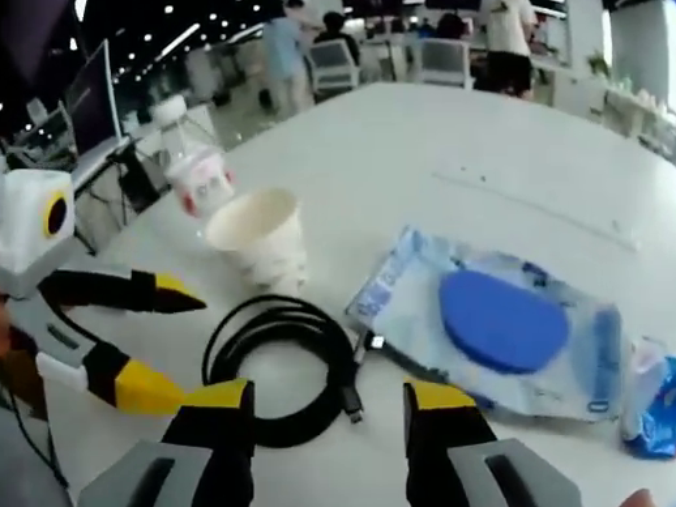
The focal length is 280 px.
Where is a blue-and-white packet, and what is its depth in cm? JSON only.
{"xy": [419, 333], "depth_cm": 17.2}
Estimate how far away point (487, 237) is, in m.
0.232
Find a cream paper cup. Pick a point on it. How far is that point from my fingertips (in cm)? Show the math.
Where the fingertips would meet: at (348, 375), depth ≈ 12.8 cm
Cream paper cup: at (272, 260), depth ≈ 18.4 cm
Forward = object depth − fingertip depth = 18.4 − 12.8 = 5.6 cm
Right of the fingertips ≈ -4.7 cm
Down from the fingertips ≈ -5.7 cm
Straight-line distance = √(forward² + right² + down²) = √(5.6² + (-4.7)² + (-5.7)²) = 9.3 cm
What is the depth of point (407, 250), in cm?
21.6
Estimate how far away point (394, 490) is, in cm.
11.3
